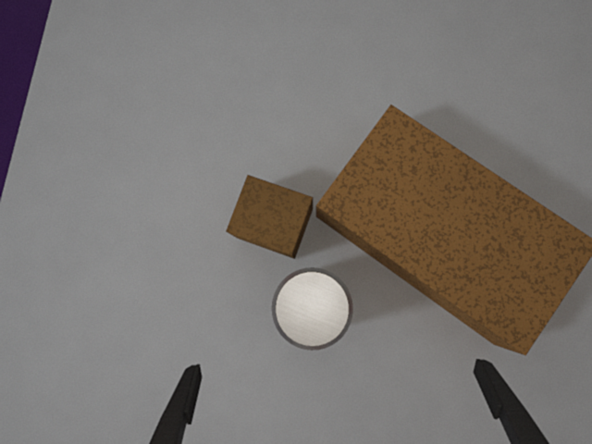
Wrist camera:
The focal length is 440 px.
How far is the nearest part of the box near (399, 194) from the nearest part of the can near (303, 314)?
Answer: Roughly 4.4 centimeters.
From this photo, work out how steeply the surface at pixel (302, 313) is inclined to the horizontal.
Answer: Roughly 0°.
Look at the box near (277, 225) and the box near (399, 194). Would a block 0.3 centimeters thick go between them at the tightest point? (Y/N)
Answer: Y.
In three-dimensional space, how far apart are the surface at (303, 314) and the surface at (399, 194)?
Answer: Roughly 14.7 centimeters.
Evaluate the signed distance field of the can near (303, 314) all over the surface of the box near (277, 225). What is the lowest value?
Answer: Roughly 1.7 centimeters.
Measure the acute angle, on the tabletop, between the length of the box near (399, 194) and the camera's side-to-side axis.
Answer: Roughly 36°.
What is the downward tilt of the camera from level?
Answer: Roughly 82°.
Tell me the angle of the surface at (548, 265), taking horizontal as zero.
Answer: Roughly 0°.
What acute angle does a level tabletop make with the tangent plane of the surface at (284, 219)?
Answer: Roughly 0°.
